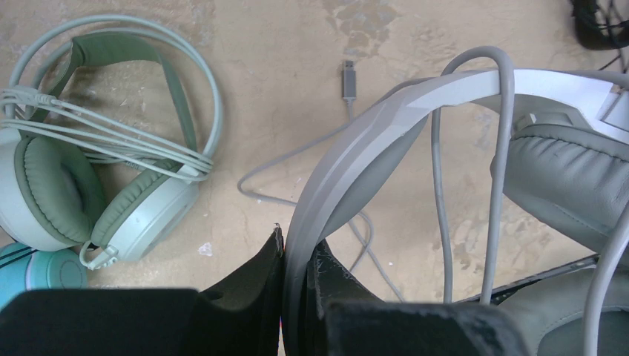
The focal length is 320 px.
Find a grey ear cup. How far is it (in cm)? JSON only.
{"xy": [567, 178], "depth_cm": 11.6}
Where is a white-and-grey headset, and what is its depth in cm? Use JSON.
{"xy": [58, 215], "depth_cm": 24.4}
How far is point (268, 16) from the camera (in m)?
0.363
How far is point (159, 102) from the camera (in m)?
0.340
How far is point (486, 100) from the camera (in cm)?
11.4
